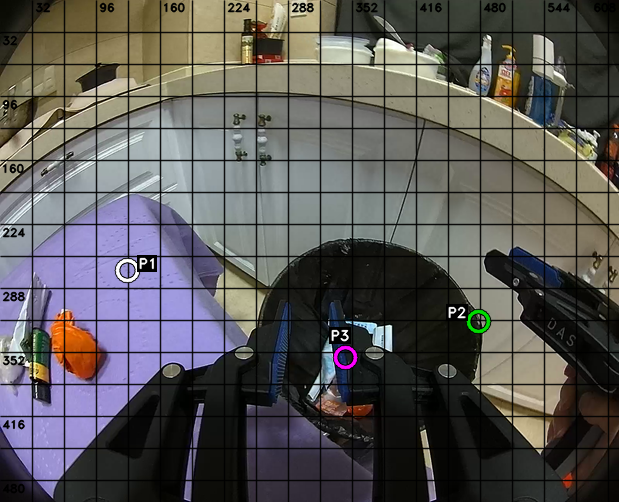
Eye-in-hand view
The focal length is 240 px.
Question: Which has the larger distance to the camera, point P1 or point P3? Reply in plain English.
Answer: That's point P1.

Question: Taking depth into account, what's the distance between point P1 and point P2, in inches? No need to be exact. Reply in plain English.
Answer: About 16 inches.

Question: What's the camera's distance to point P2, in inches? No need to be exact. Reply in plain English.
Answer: 10 inches or so.

